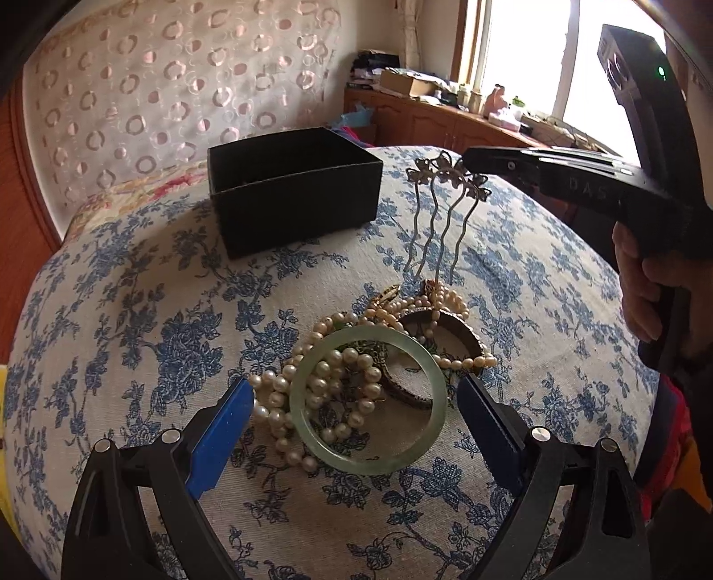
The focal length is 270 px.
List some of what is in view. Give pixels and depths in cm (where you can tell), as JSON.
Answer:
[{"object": "dark metal bangle", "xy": [464, 330]}, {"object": "pale green jade bangle", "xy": [368, 398]}, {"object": "metal hair comb", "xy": [450, 176], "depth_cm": 16.9}]

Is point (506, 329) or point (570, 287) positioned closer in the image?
point (506, 329)

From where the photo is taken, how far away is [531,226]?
0.268 m

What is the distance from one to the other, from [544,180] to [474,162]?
64 millimetres

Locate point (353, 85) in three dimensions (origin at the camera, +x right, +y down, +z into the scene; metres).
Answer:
(-0.024, -1.738, 1.683)

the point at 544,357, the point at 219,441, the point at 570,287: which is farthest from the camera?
the point at 570,287

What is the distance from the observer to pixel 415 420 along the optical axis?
12.6 cm

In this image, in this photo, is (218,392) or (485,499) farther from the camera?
(218,392)

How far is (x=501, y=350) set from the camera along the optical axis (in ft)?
0.508

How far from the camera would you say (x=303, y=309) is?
166mm

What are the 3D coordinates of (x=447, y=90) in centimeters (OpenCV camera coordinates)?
(59.5, -139.2, 131.6)

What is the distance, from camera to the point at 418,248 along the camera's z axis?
0.702ft

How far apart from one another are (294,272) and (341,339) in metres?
0.079

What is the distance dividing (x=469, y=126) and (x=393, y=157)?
3.784 ft

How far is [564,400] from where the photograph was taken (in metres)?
0.131

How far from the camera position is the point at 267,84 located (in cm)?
140.9

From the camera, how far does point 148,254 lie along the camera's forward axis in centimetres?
19.0

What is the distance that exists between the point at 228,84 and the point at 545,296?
83.14 inches
